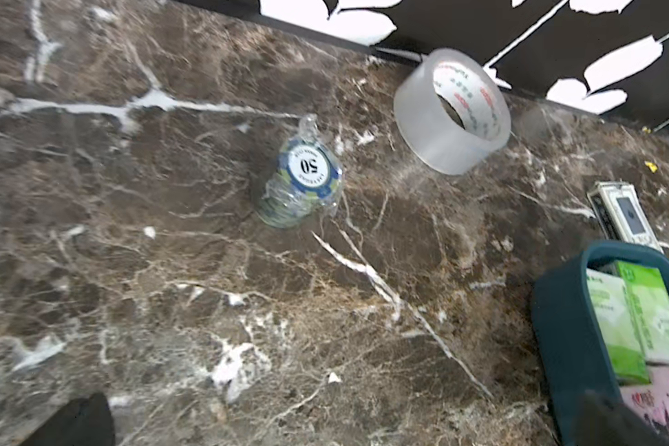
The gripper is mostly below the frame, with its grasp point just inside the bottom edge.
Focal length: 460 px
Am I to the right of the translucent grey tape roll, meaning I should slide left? No
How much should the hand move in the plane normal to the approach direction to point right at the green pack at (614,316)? The gripper should go 7.7 inches right and 6.6 inches down.
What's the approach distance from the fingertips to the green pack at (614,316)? About 7.7 inches along the axis.
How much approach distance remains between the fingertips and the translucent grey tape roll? 11.5 inches forward.
